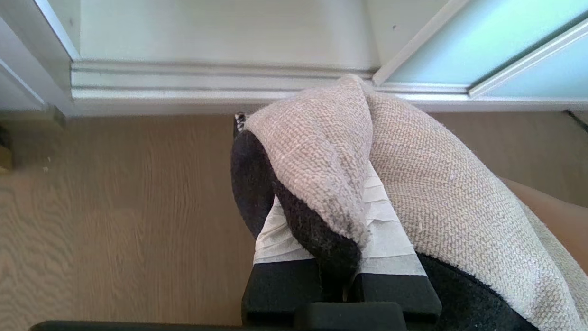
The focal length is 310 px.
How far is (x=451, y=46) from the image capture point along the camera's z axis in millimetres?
666

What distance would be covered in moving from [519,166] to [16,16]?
1292 millimetres

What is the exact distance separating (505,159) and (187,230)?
996mm

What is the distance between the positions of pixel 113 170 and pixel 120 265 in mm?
199

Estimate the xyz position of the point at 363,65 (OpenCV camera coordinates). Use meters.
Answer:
(0.188, -0.271, 0.837)

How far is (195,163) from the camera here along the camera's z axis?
0.723m

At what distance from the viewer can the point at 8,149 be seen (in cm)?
60.2

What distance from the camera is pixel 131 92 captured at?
0.638 m

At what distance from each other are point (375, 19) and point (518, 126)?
680 mm

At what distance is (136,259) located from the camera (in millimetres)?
644

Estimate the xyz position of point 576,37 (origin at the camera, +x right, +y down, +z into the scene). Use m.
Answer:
(0.605, -0.274, 0.656)

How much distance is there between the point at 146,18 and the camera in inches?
27.29

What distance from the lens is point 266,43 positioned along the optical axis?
77.4 centimetres

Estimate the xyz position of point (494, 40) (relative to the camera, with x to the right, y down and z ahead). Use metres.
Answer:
(0.432, -0.270, 0.662)

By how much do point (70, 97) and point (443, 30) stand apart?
736 mm

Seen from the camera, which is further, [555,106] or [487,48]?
[555,106]

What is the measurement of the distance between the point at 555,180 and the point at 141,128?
4.274 ft

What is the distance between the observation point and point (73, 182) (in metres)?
0.635

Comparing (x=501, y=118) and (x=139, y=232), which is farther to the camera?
(x=501, y=118)

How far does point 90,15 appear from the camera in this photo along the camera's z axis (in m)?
0.655

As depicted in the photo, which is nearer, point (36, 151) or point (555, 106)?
point (36, 151)
